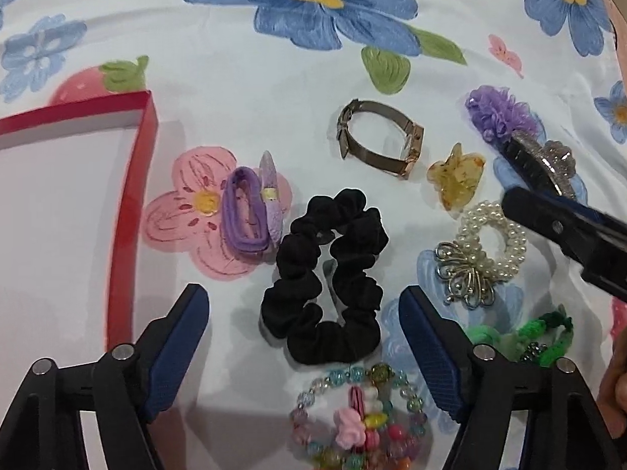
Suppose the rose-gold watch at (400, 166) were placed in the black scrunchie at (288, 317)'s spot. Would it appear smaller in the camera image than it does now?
No
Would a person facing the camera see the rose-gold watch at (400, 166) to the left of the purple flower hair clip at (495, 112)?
No
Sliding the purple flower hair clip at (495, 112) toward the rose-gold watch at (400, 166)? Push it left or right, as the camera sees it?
Left
